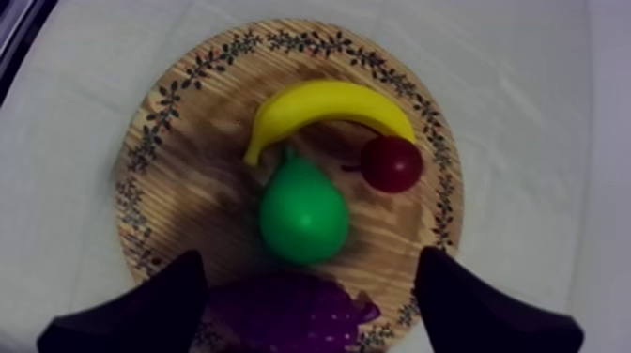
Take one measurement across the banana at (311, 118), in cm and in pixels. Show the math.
Physical size ≈ 11.9 cm
Endpoints: (253, 127), (398, 106)
Apparent size = √((398 − 253)² + (127 − 106)²) = 147 px
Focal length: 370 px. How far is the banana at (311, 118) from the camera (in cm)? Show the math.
Distance from the camera = focal length × physical size ÷ apparent size = 370 × 11.9 ÷ 147 = 30.0 cm
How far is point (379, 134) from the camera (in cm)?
31.8
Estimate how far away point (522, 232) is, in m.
0.372
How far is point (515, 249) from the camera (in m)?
0.367
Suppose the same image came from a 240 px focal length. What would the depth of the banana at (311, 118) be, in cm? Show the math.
Distance from the camera = focal length × physical size ÷ apparent size = 240 × 11.9 ÷ 147 = 19.4 cm
